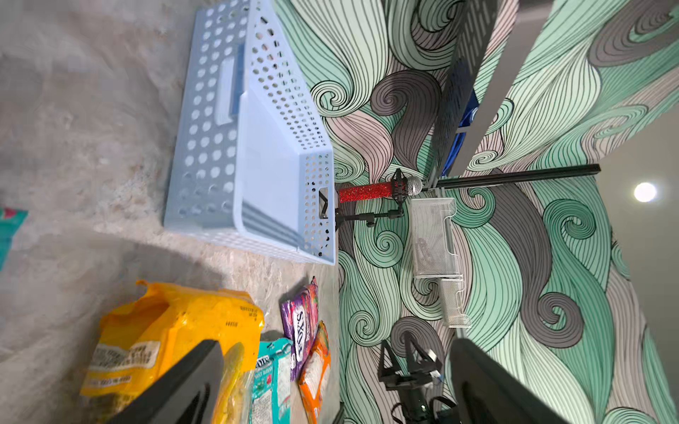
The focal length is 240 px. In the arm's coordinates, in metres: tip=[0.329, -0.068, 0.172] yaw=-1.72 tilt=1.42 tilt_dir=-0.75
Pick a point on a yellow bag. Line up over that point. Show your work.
Yellow bag: pixel (154, 329)
Going straight down, the gripper lands at: (45, 351)
Offset right in the picture: about 0.023 m
Offset up in the picture: about 0.011 m
Picture right, in the arm's axes = (cos(yaw), sin(yaw)) = (cos(-1.72), sin(-1.72)) = (-0.149, -0.989)
Picture up, in the arm's axes = (-sin(yaw), cos(yaw)) = (0.989, -0.149)
Move = offset right * picture right + offset up * picture up = 0.023 * (-0.149, -0.989) + 0.011 * (0.989, -0.149) = (0.007, -0.024) m
Target = tip + move = (0.329, -0.068) + (0.007, -0.024) = (0.336, -0.092) m
Length of the move = sqrt(0.007^2 + (-0.024)^2) = 0.025 m
Lined up already (within 0.02 m)? 0.025 >= 0.02, so no
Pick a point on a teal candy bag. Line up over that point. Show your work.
Teal candy bag: pixel (277, 351)
Going straight down, the gripper lands at: (45, 351)
Offset right in the picture: about 0.282 m
Offset up in the picture: about -0.001 m
Picture right, in the arm's axes = (cos(yaw), sin(yaw)) = (cos(-1.72), sin(-1.72)) = (-0.149, -0.989)
Picture up, in the arm's axes = (-sin(yaw), cos(yaw)) = (0.989, -0.149)
Move = offset right * picture right + offset up * picture up = 0.282 * (-0.149, -0.989) + (-0.001) * (0.989, -0.149) = (-0.043, -0.279) m
Target = tip + move = (0.329, -0.068) + (-0.043, -0.279) = (0.286, -0.347) m
Length of the move = sqrt((-0.043)^2 + (-0.279)^2) = 0.282 m
Lined up already (within 0.02 m)? 0.282 >= 0.02, so no
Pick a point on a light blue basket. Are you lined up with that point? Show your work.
Light blue basket: pixel (253, 151)
Going straight down, the gripper lands at: (45, 351)
Offset right in the picture: about 0.128 m
Offset up in the picture: about 0.247 m
Picture right, in the arm's axes = (cos(yaw), sin(yaw)) = (cos(-1.72), sin(-1.72)) = (-0.149, -0.989)
Picture up, in the arm's axes = (-sin(yaw), cos(yaw)) = (0.989, -0.149)
Move = offset right * picture right + offset up * picture up = 0.128 * (-0.149, -0.989) + 0.247 * (0.989, -0.149) = (0.225, -0.163) m
Target = tip + move = (0.329, -0.068) + (0.225, -0.163) = (0.554, -0.231) m
Length of the move = sqrt(0.225^2 + (-0.163)^2) = 0.278 m
Lined up (within 0.02 m)? 0.278 >= 0.02, so no
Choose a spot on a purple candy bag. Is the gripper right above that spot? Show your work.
Purple candy bag: pixel (298, 310)
Going straight down, the gripper lands at: (45, 351)
Offset right in the picture: about 0.323 m
Offset up in the picture: about 0.061 m
Picture right, in the arm's axes = (cos(yaw), sin(yaw)) = (cos(-1.72), sin(-1.72)) = (-0.149, -0.989)
Picture up, in the arm's axes = (-sin(yaw), cos(yaw)) = (0.989, -0.149)
Move = offset right * picture right + offset up * picture up = 0.323 * (-0.149, -0.989) + 0.061 * (0.989, -0.149) = (0.012, -0.329) m
Target = tip + move = (0.329, -0.068) + (0.012, -0.329) = (0.341, -0.397) m
Length of the move = sqrt(0.012^2 + (-0.329)^2) = 0.329 m
Lined up (within 0.02 m)? 0.329 >= 0.02, so no
